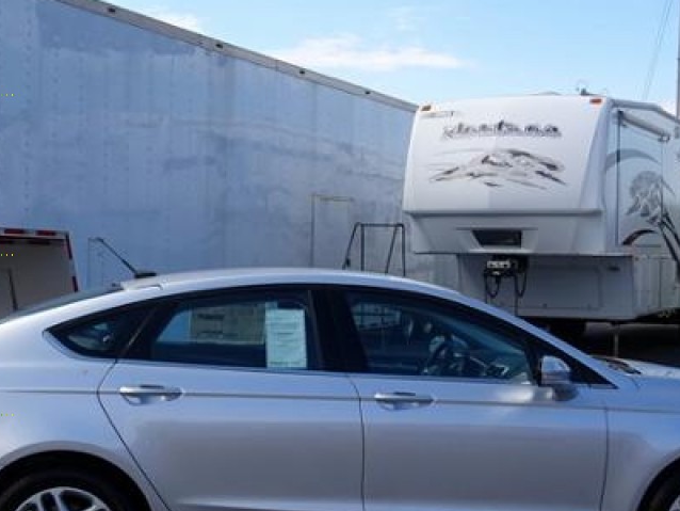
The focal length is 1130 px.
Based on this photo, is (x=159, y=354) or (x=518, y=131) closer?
(x=159, y=354)

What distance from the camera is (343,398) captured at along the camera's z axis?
15.8 ft

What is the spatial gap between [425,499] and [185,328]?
1282 mm

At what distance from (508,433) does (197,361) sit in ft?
4.54

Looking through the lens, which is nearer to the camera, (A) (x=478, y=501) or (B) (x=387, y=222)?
(A) (x=478, y=501)

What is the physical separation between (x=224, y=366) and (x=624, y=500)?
6.07 feet

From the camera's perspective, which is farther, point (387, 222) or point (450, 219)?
point (387, 222)

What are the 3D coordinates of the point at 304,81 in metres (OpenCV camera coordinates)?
(-0.45, -2.21, 14.47)

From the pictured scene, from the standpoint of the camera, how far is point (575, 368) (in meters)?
5.08

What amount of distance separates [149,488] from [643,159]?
33.1 feet

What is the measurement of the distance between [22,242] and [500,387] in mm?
7128

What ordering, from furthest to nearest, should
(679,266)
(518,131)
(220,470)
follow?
(679,266)
(518,131)
(220,470)

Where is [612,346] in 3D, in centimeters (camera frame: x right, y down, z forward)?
(421, 140, 1744)

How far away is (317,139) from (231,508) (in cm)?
1032

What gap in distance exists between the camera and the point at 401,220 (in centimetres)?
1700

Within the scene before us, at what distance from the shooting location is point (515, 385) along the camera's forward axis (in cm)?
499

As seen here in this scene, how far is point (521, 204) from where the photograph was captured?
483 inches

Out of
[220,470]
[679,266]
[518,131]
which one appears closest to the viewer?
[220,470]

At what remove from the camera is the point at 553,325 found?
1610cm

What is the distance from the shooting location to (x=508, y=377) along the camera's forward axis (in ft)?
16.6

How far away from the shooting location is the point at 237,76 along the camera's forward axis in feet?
42.8

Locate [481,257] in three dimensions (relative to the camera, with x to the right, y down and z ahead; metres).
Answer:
(1.68, 0.03, 13.42)

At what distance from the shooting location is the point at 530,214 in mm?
12320
